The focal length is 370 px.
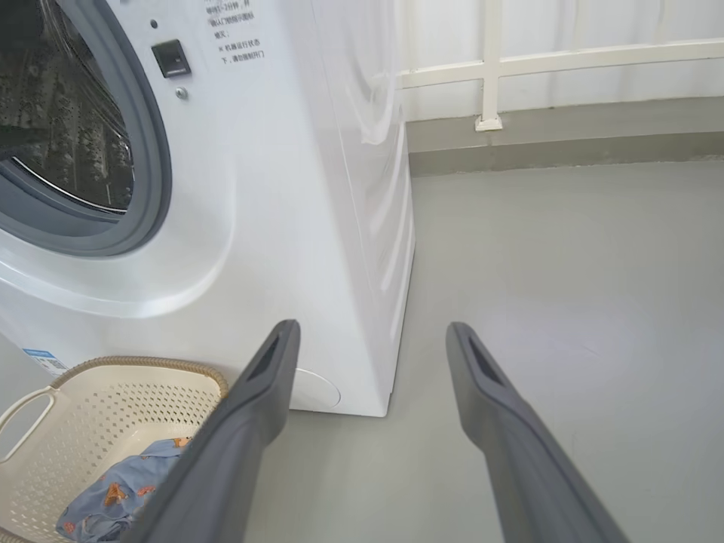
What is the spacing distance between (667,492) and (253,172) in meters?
0.510

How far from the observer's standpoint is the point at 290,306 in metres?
0.356

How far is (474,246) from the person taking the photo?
0.731 m

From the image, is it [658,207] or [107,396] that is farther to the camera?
[658,207]

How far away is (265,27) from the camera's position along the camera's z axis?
198 millimetres

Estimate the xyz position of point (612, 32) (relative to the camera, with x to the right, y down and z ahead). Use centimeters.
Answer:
(58.0, -55.4, 82.7)

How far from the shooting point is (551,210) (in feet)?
2.531

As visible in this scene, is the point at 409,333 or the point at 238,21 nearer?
the point at 238,21

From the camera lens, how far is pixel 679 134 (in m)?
0.799

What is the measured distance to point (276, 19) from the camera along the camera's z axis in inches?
7.71

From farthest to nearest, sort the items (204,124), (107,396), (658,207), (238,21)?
1. (658,207)
2. (107,396)
3. (204,124)
4. (238,21)

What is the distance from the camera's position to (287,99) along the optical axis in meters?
0.223

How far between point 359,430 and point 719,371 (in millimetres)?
468

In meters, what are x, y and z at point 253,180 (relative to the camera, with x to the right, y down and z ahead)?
(-0.078, -0.066, 0.268)

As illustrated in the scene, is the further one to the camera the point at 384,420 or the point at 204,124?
the point at 384,420

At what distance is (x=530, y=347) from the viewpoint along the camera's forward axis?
537 millimetres

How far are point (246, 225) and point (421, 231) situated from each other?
55.3cm

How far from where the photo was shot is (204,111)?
0.254 m

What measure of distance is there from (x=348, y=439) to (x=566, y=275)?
17.64 inches

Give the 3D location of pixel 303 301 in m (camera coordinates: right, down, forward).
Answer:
(-0.054, 0.028, 0.348)

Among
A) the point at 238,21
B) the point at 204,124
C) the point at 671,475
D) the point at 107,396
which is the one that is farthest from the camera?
the point at 107,396

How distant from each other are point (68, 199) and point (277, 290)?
0.314 meters

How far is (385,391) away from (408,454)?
0.267 ft
